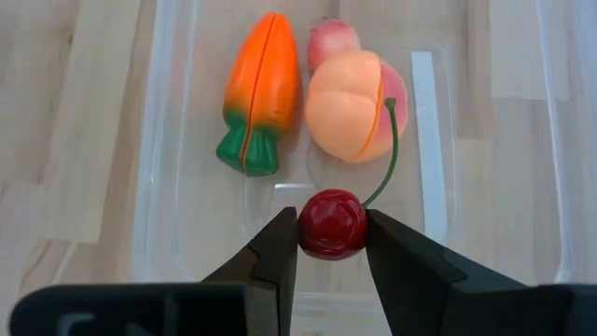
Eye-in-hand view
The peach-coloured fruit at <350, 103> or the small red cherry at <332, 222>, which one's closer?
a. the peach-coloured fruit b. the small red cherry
b
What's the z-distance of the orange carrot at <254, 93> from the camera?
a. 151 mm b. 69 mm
a
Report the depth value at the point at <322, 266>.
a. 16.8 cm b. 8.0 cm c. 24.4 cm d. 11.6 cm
a
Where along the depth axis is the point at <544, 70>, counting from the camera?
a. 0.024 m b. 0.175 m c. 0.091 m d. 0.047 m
b
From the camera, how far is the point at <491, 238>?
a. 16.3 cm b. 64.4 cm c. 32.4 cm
a
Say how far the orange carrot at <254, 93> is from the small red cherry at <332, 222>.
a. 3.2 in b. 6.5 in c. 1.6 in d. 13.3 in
a
